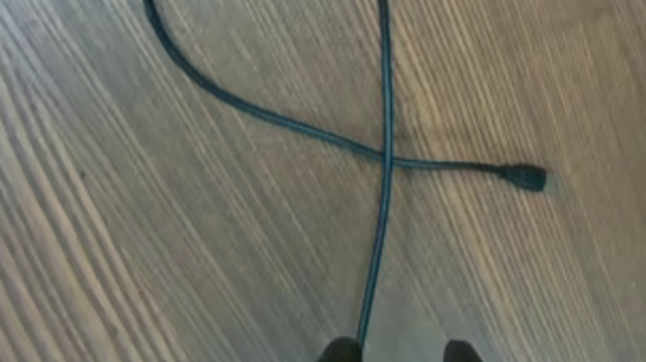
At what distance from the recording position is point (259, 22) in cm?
26.1

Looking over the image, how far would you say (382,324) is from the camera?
0.985 feet

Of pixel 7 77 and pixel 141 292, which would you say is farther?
pixel 141 292

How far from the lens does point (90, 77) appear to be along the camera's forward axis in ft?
0.851

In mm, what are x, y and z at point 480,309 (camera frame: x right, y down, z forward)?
(70, 57, 304)

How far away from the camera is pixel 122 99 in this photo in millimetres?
263

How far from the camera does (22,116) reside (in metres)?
0.260

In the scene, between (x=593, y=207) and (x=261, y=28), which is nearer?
(x=261, y=28)

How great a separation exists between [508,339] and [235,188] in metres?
0.140

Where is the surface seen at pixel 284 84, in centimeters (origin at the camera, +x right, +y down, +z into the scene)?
(-1.4, -3.8, 26.8)

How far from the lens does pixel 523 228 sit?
0.976 feet

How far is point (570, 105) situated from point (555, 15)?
0.039 meters

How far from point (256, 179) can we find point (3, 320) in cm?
10.7

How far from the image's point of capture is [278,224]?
28.2 cm

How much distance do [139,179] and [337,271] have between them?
0.283ft

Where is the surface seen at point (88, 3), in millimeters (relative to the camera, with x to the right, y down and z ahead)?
(-82, -63, 253)

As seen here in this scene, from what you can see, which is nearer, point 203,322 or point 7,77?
point 7,77

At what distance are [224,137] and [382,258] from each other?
0.082 metres

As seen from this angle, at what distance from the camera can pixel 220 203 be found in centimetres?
27.7

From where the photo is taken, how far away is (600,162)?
0.966ft

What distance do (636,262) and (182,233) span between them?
0.665ft
